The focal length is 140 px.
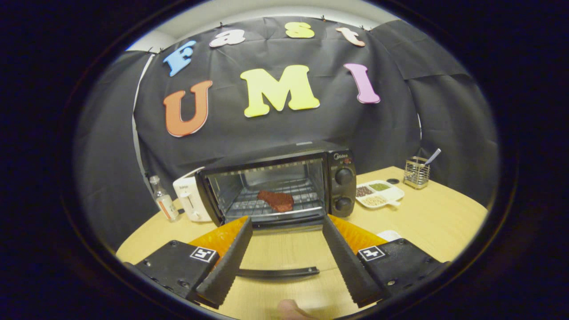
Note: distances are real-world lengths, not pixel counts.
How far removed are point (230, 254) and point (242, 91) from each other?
705 millimetres

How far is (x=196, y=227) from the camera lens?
12.73 inches

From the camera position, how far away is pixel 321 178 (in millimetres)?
301

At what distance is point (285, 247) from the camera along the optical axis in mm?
248

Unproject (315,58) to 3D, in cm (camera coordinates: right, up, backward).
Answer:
(15.0, 66.3, -58.1)

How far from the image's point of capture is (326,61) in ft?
1.92

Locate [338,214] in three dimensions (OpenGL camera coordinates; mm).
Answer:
(114, -138, -291)

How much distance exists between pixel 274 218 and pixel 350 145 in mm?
540

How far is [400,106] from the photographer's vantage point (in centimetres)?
63.3

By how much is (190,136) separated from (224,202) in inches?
18.96

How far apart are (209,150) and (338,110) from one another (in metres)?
0.65

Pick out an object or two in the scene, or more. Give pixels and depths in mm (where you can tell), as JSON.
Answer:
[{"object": "white toaster", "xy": [191, 202], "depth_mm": 330}, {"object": "wire rack", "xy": [249, 206]}, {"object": "wooden table", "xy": [440, 218]}, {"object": "small bottle", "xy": [165, 203]}, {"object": "black toaster oven", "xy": [310, 153], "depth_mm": 272}, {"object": "metal caddy", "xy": [417, 172]}]

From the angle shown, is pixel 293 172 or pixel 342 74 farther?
pixel 342 74

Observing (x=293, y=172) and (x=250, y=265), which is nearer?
(x=250, y=265)

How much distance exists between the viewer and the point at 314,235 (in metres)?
0.28

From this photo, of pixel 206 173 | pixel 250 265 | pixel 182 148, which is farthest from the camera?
pixel 182 148

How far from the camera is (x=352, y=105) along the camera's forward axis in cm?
62.1

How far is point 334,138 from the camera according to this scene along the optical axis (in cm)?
64.2
